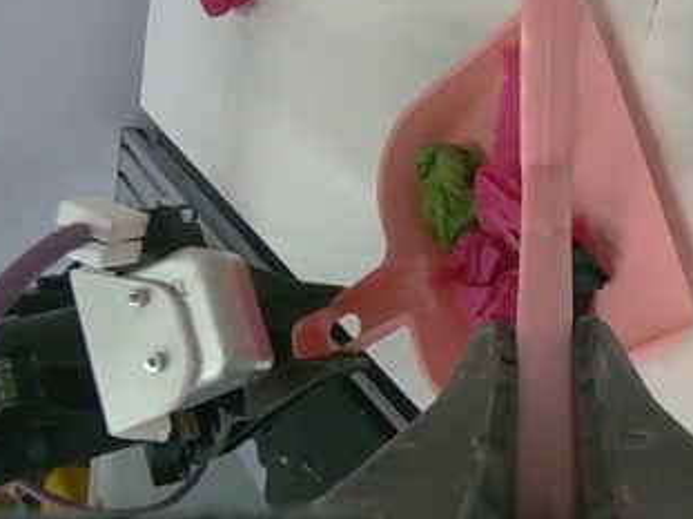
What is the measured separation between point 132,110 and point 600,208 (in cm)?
67.8

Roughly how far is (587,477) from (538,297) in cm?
3.9

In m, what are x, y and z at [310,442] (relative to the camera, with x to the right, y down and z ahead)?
(-0.018, 0.111, 0.607)

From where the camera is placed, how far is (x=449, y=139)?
1.364 feet

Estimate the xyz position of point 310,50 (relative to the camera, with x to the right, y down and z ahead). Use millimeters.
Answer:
(-19, -124, 585)

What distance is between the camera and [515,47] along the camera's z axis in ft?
1.289

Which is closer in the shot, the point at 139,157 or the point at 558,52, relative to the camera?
the point at 558,52

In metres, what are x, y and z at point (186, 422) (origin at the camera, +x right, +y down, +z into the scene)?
(-0.051, 0.054, 0.343)

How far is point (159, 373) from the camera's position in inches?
11.75

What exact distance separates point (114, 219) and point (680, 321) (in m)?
0.186

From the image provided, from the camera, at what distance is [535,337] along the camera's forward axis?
0.119 metres

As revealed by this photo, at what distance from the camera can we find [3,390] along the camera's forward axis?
347 mm

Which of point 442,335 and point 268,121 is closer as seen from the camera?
point 442,335

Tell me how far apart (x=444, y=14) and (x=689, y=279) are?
19.6cm

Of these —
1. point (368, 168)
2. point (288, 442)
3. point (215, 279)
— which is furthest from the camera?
point (288, 442)

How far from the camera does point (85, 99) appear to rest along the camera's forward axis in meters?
0.934

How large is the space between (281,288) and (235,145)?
12.03 inches

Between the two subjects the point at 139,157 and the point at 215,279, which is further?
the point at 139,157

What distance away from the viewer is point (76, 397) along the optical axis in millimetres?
360

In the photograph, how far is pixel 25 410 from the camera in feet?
1.153

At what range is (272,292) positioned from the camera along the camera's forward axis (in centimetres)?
41.3

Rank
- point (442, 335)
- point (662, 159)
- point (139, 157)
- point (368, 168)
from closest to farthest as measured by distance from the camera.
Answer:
point (662, 159), point (442, 335), point (368, 168), point (139, 157)

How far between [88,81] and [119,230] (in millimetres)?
666
